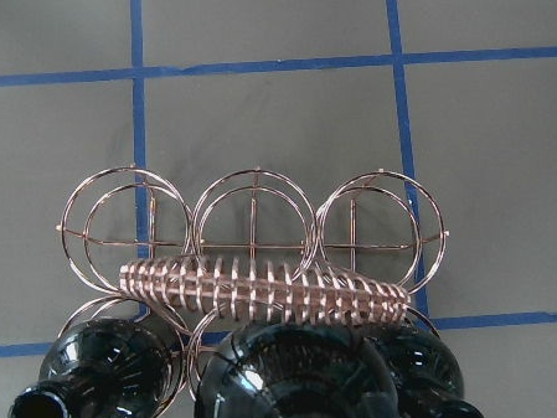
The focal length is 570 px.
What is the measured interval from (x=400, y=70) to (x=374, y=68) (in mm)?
24

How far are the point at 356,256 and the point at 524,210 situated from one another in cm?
15.6

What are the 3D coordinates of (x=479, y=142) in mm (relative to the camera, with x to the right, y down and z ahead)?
(181, -60, 519)

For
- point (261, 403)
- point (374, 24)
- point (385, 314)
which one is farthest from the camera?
point (374, 24)

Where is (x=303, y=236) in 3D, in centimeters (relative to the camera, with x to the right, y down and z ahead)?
(2.2, 2.4, 50.2)

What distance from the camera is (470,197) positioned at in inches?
20.17

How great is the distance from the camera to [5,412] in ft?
1.555

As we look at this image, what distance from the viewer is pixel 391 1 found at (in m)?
0.535

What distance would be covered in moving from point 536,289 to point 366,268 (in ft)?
0.492

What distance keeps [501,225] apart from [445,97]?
0.125 meters

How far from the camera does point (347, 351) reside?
19.7cm

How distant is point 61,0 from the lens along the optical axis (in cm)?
52.4

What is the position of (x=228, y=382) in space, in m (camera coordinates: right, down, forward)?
(-0.016, 0.057, 0.189)

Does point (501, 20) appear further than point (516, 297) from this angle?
Yes

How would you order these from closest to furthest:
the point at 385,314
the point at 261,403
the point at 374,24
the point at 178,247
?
1. the point at 261,403
2. the point at 385,314
3. the point at 178,247
4. the point at 374,24

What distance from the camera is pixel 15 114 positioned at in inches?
20.01

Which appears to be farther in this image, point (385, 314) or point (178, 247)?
point (178, 247)

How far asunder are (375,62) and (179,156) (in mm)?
198

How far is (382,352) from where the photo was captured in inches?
13.07

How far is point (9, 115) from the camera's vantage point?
508 mm

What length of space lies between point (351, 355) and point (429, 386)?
0.362 feet

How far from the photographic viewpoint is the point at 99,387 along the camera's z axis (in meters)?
0.270
